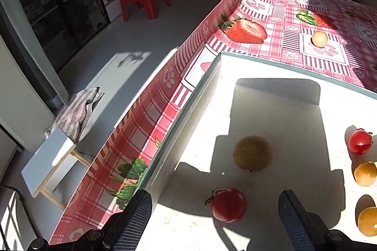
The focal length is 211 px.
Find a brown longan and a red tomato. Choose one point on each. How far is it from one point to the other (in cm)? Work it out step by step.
Brown longan: pixel (252, 153), depth ≈ 14.0 cm
Red tomato: pixel (229, 205), depth ≈ 12.2 cm
Offset in the image plane ≈ 3.4 cm
Depth offset = 14.0 - 12.2 = 1.8 cm
Total distance = √(offset in the image plane² + depth offset²) = √(3.4² + 1.8²) = 3.8 cm
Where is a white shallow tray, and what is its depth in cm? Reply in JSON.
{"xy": [212, 75], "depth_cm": 18.5}
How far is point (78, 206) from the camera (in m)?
0.103
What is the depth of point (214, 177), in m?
0.153
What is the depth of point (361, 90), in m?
0.161
